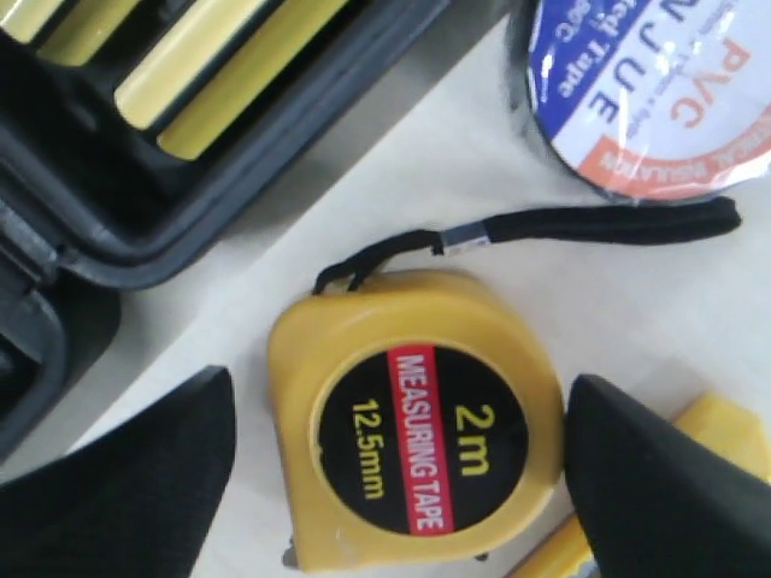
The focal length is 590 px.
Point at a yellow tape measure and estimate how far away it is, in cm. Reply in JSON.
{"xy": [416, 423], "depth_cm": 11.4}
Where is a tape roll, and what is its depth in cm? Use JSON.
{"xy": [649, 96], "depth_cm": 10.2}
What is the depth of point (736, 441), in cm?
12.7
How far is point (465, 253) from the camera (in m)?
0.126
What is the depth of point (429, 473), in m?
0.116
